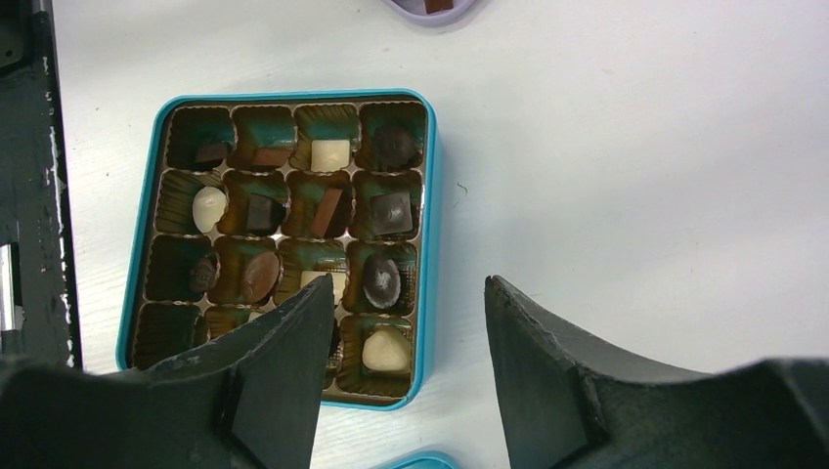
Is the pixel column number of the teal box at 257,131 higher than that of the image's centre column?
no
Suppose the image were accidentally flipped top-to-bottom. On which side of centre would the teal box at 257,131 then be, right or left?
left
